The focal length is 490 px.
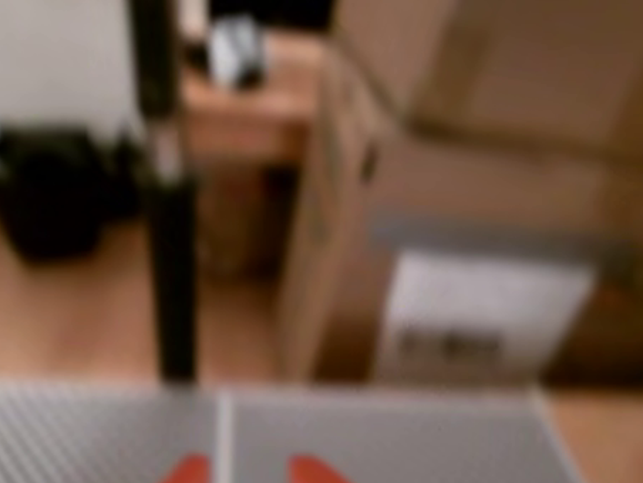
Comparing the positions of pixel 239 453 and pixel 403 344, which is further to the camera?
pixel 403 344

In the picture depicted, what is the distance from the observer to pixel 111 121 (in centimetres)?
139.7

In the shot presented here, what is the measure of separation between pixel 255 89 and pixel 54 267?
2.146 feet

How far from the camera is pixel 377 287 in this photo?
0.564 metres

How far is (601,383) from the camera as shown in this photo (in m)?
0.723

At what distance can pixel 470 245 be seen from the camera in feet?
1.786

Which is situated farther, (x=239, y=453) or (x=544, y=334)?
(x=544, y=334)

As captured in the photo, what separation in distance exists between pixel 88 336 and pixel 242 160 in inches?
19.60

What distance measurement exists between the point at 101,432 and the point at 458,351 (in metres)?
0.446

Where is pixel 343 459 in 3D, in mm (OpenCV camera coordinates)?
(16, 162, 375)

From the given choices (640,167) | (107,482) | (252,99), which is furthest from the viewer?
(252,99)

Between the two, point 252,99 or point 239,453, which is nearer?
point 239,453

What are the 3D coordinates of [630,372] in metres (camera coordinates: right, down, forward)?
(0.414, 0.176, 0.717)

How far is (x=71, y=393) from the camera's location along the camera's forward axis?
364 mm

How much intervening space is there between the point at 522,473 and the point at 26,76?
1451 mm

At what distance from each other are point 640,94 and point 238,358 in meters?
0.809

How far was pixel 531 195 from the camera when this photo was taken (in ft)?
1.697

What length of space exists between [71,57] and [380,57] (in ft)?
3.482

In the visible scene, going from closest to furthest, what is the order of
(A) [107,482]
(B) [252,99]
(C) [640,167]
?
(A) [107,482], (C) [640,167], (B) [252,99]

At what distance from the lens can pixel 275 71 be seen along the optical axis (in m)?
1.111

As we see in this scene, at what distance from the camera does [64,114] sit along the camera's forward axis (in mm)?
1364

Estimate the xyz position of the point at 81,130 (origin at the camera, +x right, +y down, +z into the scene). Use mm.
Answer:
(-646, -300, 1273)

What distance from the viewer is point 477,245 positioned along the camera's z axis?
546 millimetres
